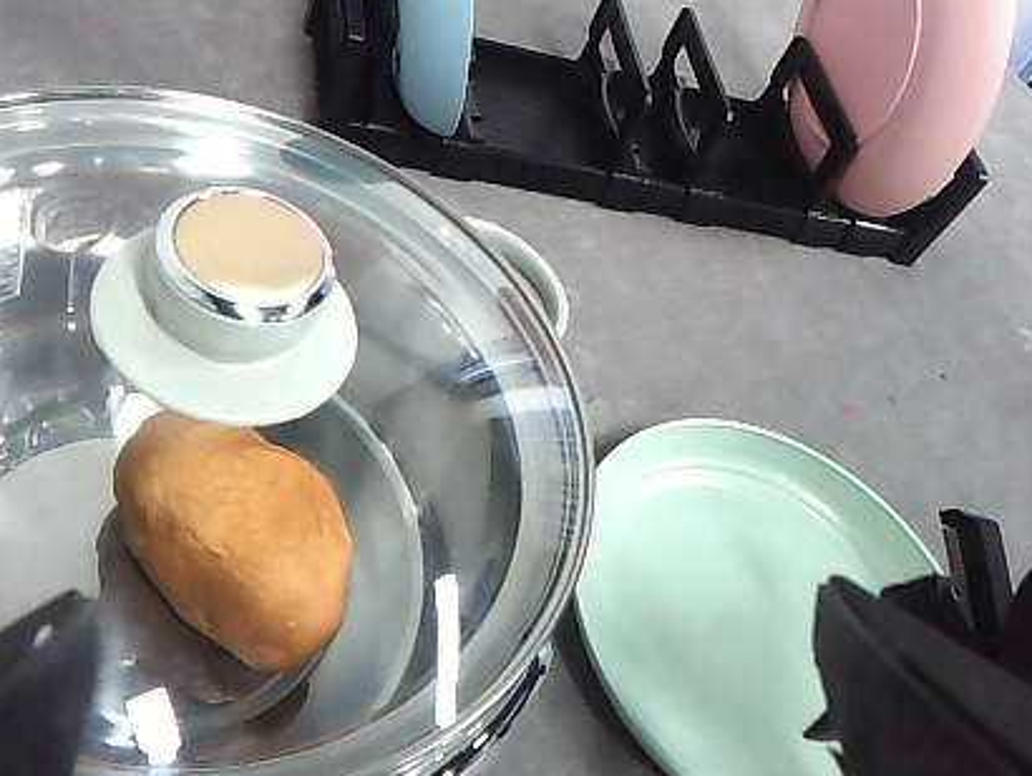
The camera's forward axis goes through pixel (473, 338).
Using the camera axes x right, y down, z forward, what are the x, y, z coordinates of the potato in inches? (-2.8, 2.2, 13.7)
